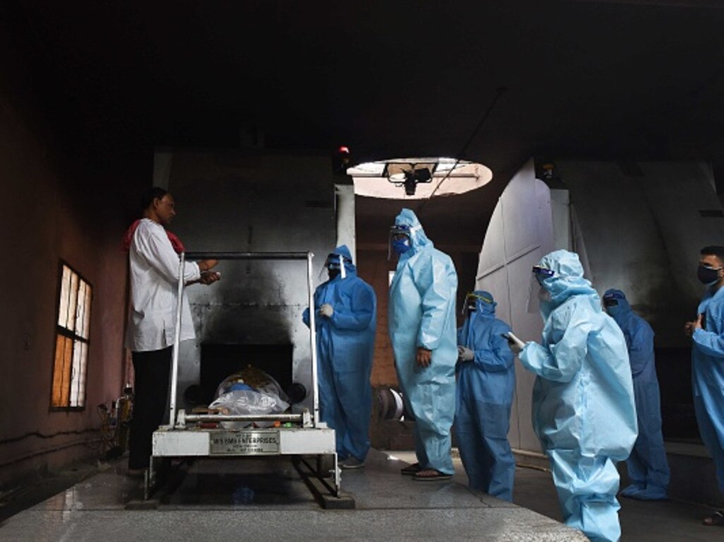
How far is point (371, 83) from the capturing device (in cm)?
565

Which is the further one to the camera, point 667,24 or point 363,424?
point 667,24

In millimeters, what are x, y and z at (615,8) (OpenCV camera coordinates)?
(1828, -1895, 4536)

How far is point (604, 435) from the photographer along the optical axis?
266 centimetres

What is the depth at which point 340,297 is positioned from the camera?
4.18 metres

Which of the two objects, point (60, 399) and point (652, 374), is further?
point (60, 399)

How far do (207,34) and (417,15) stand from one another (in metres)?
1.62

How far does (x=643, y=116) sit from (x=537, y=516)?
16.7ft

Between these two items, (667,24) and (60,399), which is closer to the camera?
(667,24)

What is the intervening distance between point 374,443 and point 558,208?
578 cm

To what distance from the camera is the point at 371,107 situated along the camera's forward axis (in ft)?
20.0

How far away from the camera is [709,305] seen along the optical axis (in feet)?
12.2

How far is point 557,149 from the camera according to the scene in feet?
22.8

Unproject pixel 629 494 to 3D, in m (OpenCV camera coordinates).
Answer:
(2.01, 1.68, 4.72)

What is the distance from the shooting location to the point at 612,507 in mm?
2688

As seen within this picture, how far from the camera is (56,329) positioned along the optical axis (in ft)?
19.4

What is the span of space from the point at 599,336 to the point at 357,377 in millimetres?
1723

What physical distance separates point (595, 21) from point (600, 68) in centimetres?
73

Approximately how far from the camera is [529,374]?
6.58 m

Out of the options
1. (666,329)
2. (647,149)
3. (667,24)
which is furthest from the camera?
(647,149)

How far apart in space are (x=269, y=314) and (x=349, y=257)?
1119mm

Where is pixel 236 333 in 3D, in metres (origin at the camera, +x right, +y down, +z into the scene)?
(-1.03, 0.52, 5.17)

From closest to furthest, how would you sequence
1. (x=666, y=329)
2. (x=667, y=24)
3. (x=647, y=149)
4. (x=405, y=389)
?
(x=405, y=389), (x=667, y=24), (x=666, y=329), (x=647, y=149)
